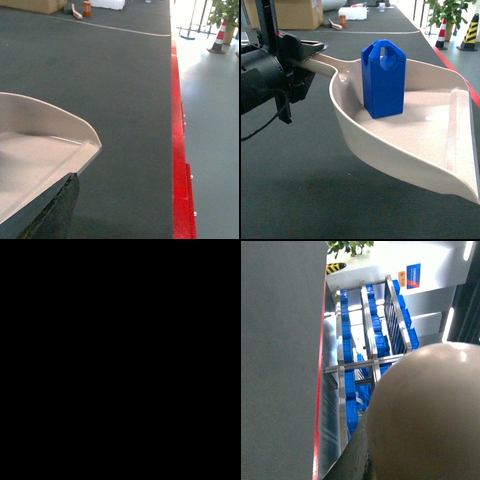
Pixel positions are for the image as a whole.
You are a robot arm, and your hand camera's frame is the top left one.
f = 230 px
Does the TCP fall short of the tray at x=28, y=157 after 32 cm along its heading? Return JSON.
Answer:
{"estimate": false}
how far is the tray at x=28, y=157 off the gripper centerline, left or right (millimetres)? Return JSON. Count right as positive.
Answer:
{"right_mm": -168}
